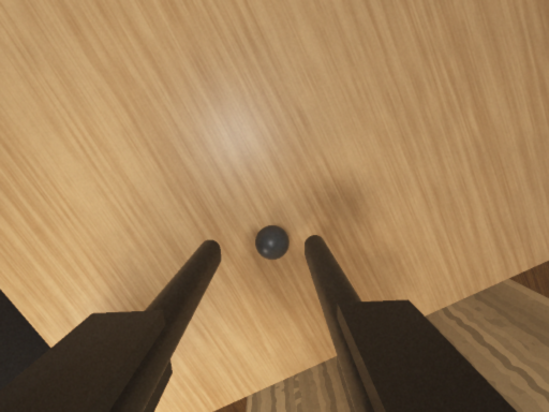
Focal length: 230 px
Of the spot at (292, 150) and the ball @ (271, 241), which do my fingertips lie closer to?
ball @ (271, 241)
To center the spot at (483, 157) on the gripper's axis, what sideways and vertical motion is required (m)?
right 0.254, up 0.063
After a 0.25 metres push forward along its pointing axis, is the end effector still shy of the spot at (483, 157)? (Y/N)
N
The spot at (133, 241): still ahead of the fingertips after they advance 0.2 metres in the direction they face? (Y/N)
N
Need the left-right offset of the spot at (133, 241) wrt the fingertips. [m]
left 0.165
